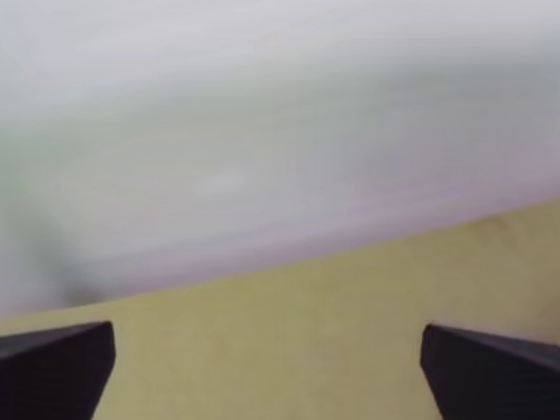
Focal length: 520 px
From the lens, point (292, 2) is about 386 millimeters away.
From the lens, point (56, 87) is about 384 millimeters away.
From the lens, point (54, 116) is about 406 millimeters away.
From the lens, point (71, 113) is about 409 millimeters away.
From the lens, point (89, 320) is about 467 millimeters away.
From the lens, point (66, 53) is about 364 millimeters away.
